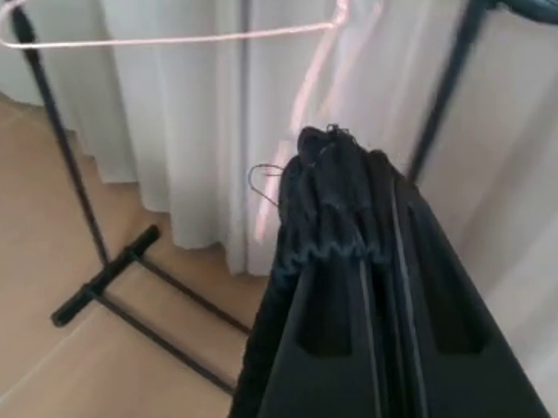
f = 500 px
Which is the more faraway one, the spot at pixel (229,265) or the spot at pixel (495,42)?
The spot at pixel (229,265)
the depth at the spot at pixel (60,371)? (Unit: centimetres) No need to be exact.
Approx. 138 cm
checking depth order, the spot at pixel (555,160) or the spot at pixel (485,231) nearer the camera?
The spot at pixel (555,160)
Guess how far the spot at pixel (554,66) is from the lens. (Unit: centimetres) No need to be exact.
Approx. 67 cm
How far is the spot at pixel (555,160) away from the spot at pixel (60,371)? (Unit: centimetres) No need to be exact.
Approx. 129 cm
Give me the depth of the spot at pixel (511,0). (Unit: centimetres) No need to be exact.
Approx. 35 cm
